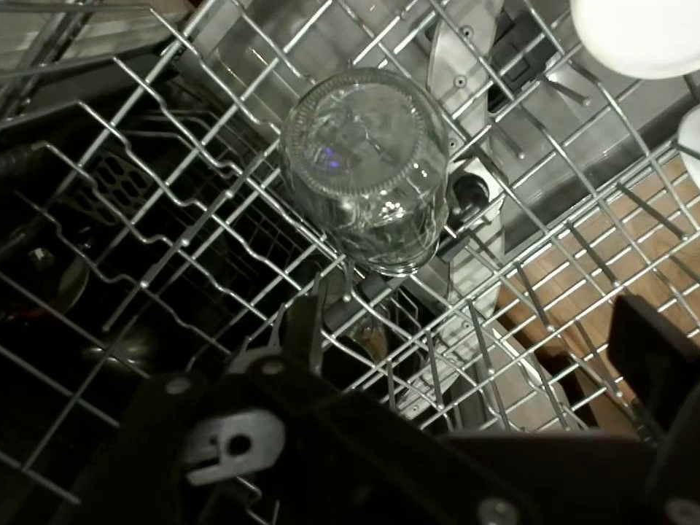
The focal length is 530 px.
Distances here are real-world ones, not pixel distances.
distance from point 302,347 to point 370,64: 27 cm
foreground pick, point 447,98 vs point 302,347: Point 302,347
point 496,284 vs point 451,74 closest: Point 451,74
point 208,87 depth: 75 cm
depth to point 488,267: 40 cm
